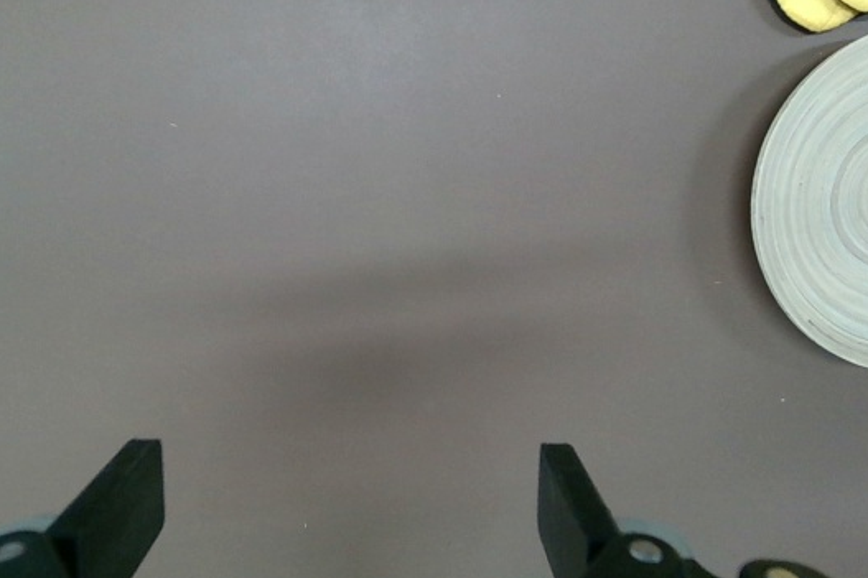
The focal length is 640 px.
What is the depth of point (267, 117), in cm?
54.3
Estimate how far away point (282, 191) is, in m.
0.550
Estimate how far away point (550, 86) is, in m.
0.544
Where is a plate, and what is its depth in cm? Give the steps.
Position in the image: (834, 195)
Opposite edges: (833, 55), (833, 353)
Apparent span = 353 − 55 = 298 px
Actual span ≈ 25.9 cm
Distance = focal length × actual span / apparent span = 640 × 25.9 / 298 = 55.6 cm
